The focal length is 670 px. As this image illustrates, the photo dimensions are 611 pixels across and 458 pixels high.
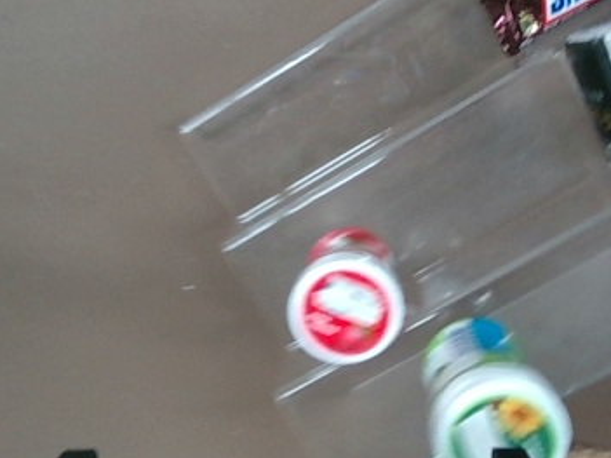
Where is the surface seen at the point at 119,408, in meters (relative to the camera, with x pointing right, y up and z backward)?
(-0.148, -0.143, -0.543)

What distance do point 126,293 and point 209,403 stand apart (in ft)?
0.356

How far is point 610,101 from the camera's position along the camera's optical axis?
0.335 metres

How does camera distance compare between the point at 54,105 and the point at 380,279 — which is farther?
the point at 54,105

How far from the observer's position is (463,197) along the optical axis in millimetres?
407

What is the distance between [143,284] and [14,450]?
0.184 meters

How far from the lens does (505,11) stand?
425 mm

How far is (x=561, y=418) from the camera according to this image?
0.883ft

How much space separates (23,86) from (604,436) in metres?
0.513

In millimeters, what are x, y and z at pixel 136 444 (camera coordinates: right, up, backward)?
(-136, -174, -548)

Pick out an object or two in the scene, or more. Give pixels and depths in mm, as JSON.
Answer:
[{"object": "green gum", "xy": [495, 411], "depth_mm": 272}]

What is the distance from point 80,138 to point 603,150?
1.178 feet

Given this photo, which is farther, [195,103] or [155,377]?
[155,377]

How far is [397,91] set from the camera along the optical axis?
1.547 feet

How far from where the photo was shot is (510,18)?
1.398 ft

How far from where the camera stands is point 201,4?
0.472 metres

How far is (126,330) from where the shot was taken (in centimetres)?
52.8

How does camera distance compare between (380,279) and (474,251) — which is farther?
(474,251)
